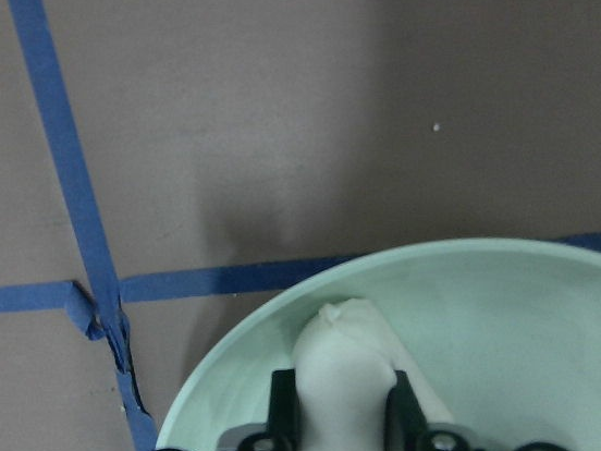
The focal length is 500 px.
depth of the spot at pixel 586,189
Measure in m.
0.151
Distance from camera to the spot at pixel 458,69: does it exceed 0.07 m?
Yes
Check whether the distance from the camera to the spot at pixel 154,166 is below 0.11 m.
No
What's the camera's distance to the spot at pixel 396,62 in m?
0.142
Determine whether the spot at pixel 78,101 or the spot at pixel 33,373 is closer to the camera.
spot at pixel 78,101
